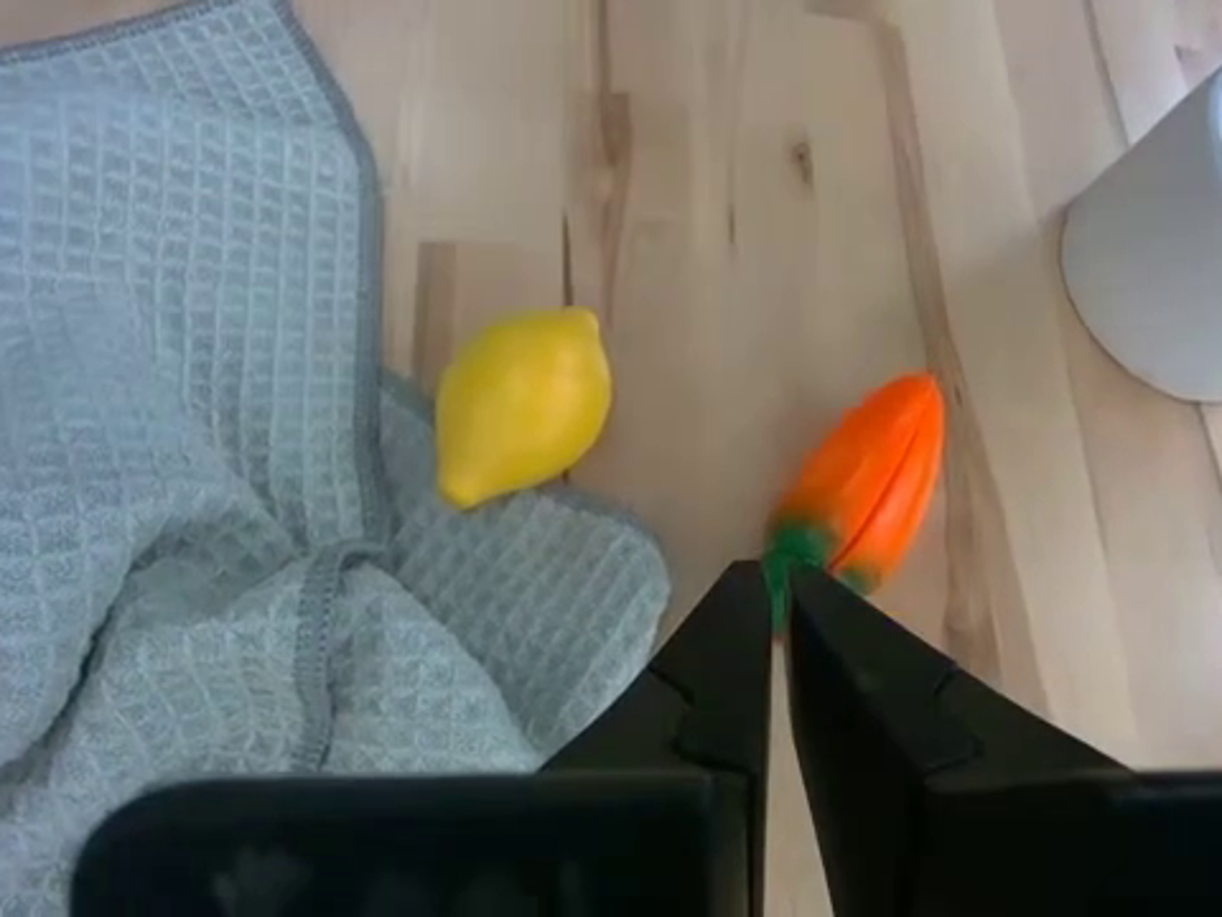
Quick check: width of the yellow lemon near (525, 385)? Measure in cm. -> 4.7 centimeters
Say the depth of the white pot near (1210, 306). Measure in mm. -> 259 millimeters
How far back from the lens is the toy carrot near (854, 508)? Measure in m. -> 0.218 meters
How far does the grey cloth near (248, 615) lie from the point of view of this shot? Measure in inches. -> 6.2 inches
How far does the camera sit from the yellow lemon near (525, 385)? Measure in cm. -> 20.9 centimeters
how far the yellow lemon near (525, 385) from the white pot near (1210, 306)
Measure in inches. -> 8.3 inches
